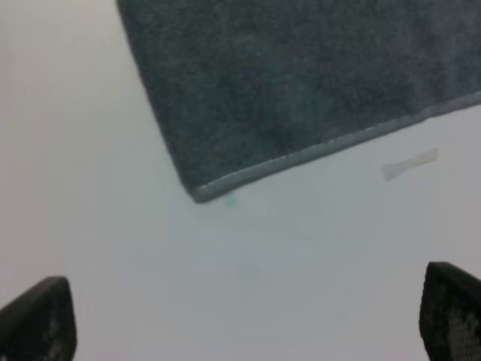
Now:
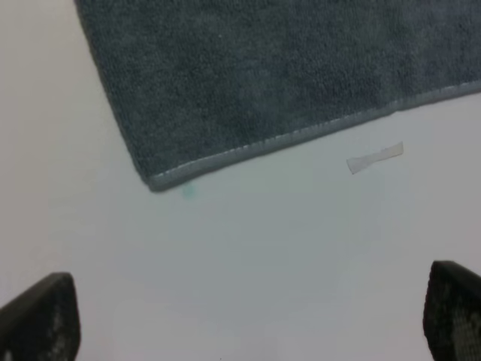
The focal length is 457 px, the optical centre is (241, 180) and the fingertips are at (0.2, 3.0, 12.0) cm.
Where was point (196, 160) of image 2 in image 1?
[237, 171]
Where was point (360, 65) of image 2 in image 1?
[392, 74]
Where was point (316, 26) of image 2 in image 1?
[348, 39]
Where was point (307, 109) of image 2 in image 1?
[341, 119]
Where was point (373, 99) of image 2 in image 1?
[406, 107]
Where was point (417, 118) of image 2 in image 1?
[450, 123]
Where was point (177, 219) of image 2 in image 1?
[220, 228]
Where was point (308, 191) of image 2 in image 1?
[344, 198]
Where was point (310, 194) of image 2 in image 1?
[346, 201]
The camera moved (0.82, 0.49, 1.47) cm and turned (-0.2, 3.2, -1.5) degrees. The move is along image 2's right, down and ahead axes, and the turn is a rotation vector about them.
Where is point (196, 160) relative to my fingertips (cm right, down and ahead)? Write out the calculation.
Same point in image 1: (237, 171)
Lens distortion: small
Without the rotation = (237, 171) rotated by (0.2, -3.2, 1.5) degrees = (212, 169)
Parallax in x = 212 - 196 = 16 px
Pixels from centre = 212 - 241 = -29 px
Depth = (focal length * move right - pixels from centre * move ahead) / parallax = (457 * 0.82 - (-29) * 1.47) / 16 = (374.74 - (-42.63)) / 16 = 417.37 / 16 = 26.1 cm
Right of the camera = (x - centre x) * depth / focal length = (196 - 241) * 26.1 / 457 = -2.6 cm
Down from the camera = (y - centre y) * depth / focal length = (160 - 180) * 26.1 / 457 = -1.1 cm
Offset = (right, down, depth) - fingertips = (-2.6, -1.1, 26.1) - (0.2, 3.0, 12.0) = (-2.8, -4.1, 14.1) cm
Between the fingers? no
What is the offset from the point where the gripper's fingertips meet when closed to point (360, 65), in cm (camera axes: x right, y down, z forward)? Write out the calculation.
Same point in image 1: (392, 74)
Lens distortion: small
Without the rotation = (392, 74) rotated by (0.2, -3.2, 1.5) degrees = (367, 78)
Parallax in y = 78 - 65 = 13 px
Pixels from centre = 78 - 180 = -102 px
Depth = (focal length * move down - pixels from centre * move ahead) / parallax = (457 * 0.49 - (-102) * 1.47) / 13 = (223.93 - (-149.94)) / 13 = 373.87 / 13 = 28.8 cm
Right of the camera = (x - centre x) * depth / focal length = (360 - 241) * 28.8 / 457 = 7.5 cm
Down from the camera = (y - centre y) * depth / focal length = (65 - 180) * 28.8 / 457 = -7.2 cm
Offset = (right, down, depth) - fingertips = (7.5, -7.2, 28.8) - (0.2, 3.0, 12.0) = (7.3, -10.2, 16.8) cm
Between the fingers? no
